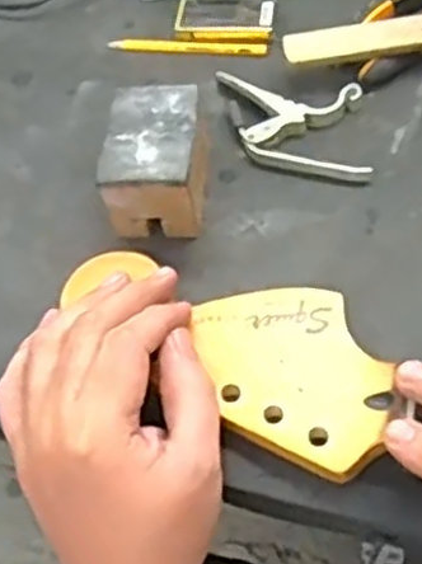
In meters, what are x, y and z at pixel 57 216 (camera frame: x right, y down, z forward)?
(-0.091, -0.039, 0.523)

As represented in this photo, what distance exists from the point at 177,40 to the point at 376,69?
0.464ft

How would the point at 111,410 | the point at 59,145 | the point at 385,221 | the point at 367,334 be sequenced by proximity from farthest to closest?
the point at 59,145, the point at 385,221, the point at 367,334, the point at 111,410

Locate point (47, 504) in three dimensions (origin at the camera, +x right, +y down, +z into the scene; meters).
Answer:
(-0.075, 0.102, 0.425)

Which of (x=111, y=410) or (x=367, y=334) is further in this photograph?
(x=367, y=334)

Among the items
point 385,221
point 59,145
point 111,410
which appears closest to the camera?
point 111,410

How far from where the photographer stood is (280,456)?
0.428 meters

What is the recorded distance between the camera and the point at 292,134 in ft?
1.779

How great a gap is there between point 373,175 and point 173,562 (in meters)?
0.242

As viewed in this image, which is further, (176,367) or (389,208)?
(389,208)

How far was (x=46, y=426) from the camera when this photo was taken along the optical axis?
41.9 centimetres

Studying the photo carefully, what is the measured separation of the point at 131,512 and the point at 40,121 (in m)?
0.285

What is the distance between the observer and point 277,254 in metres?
0.498

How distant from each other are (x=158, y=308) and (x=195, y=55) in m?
0.228

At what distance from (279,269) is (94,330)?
11.8cm

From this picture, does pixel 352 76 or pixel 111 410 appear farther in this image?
pixel 352 76

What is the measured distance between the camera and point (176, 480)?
409 millimetres

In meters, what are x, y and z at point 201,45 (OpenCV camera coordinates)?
(-0.007, -0.165, 0.597)

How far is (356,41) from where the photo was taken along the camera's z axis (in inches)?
21.26

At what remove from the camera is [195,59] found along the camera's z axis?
0.587 m

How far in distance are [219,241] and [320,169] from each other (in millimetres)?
77

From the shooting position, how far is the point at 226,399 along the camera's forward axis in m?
0.442

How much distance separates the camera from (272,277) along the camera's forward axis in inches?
19.28
